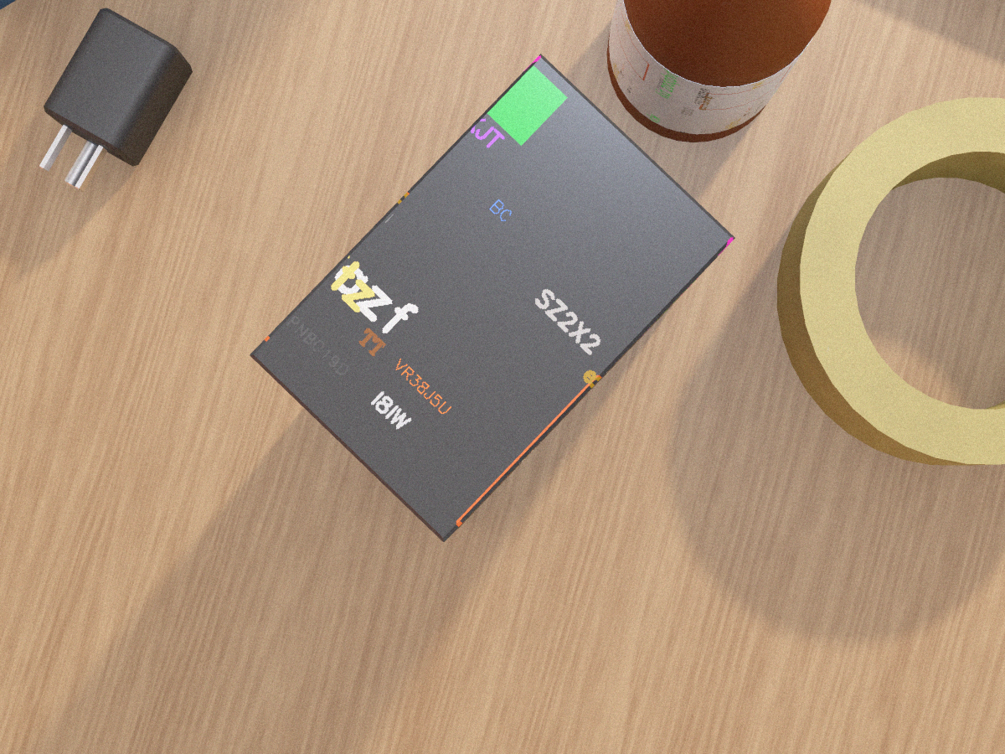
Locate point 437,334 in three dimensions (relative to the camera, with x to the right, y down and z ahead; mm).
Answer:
(-15, -10, 432)

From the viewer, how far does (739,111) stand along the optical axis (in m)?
0.552

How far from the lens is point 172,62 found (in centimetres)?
56.9

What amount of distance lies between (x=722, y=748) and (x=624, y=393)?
0.380ft

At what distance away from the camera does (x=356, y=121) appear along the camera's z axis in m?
0.597

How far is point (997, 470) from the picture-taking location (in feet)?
1.937

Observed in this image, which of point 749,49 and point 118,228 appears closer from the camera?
point 749,49

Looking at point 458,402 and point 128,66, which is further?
point 128,66

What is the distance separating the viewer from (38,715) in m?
0.588

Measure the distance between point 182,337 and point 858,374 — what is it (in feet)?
0.696

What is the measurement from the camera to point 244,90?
1.962 ft

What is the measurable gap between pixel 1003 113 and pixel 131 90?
26.1cm

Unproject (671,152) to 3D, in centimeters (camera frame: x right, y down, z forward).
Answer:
(5.4, -7.2, 59.6)

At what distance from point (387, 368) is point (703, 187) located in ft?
0.644

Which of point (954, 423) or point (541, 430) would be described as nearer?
point (541, 430)

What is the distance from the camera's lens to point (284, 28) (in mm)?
599

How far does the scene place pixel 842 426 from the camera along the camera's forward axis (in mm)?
586
